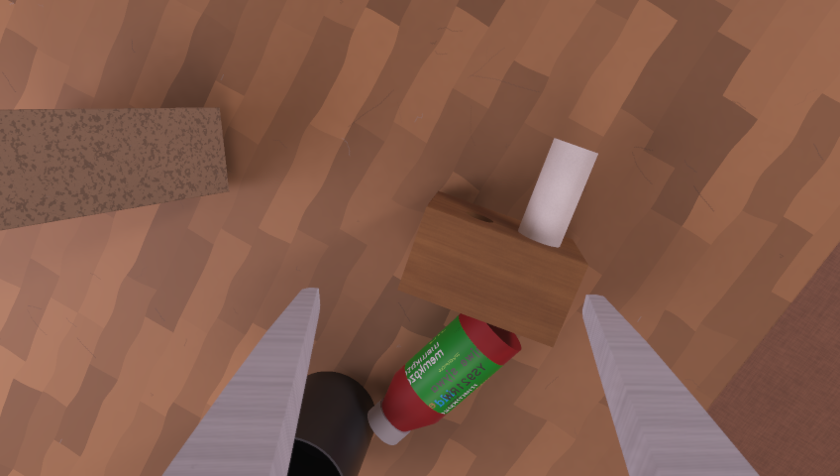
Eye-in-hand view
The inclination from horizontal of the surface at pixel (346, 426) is 90°.
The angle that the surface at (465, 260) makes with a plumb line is 90°.
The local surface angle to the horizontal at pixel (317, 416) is 90°.
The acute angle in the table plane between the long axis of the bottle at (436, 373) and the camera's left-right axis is 46°.
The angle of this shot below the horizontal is 76°.
